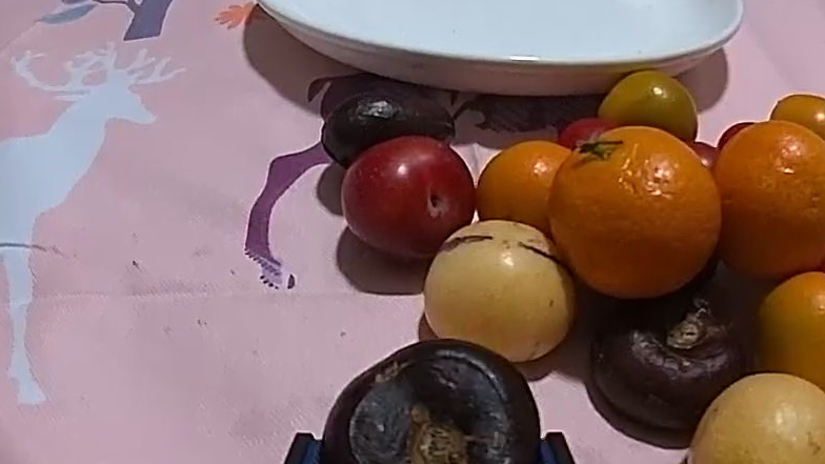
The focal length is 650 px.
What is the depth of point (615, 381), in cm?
15.9
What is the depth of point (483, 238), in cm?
16.6
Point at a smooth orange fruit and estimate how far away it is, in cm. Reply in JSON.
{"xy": [637, 205], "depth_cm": 14.7}
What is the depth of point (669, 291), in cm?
15.8
